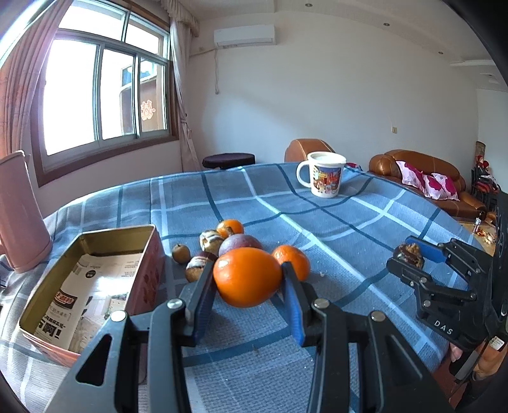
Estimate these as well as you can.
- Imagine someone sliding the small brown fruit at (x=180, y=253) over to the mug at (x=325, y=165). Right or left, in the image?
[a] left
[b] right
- b
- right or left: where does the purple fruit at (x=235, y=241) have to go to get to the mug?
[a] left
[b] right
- b
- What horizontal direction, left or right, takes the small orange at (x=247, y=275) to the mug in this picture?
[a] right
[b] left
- a
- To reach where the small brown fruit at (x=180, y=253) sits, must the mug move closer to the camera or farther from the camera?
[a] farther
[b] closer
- b
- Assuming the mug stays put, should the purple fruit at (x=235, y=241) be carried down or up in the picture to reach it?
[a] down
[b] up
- b
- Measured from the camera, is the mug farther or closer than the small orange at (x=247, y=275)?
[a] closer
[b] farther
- b
